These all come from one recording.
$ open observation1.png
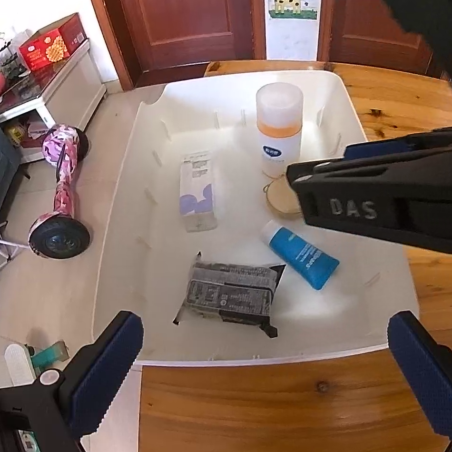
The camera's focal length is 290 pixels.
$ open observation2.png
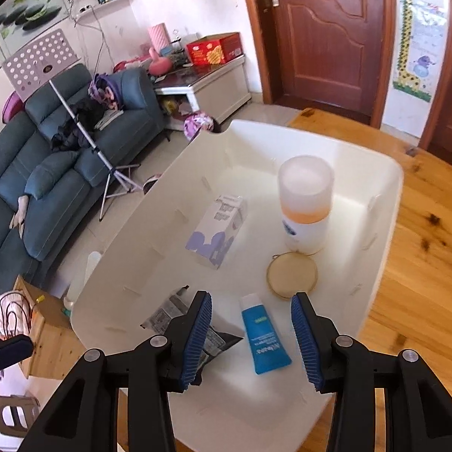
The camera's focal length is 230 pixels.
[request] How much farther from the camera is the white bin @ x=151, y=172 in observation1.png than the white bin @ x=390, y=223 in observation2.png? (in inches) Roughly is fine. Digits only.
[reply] 6
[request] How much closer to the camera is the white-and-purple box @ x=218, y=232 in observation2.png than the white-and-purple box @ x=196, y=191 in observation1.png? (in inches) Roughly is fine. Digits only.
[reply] 2
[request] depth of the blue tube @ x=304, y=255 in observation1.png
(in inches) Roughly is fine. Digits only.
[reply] 11
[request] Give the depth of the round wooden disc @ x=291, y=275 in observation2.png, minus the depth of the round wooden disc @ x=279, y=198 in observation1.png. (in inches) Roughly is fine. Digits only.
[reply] -3
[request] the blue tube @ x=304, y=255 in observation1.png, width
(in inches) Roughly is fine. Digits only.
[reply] 1
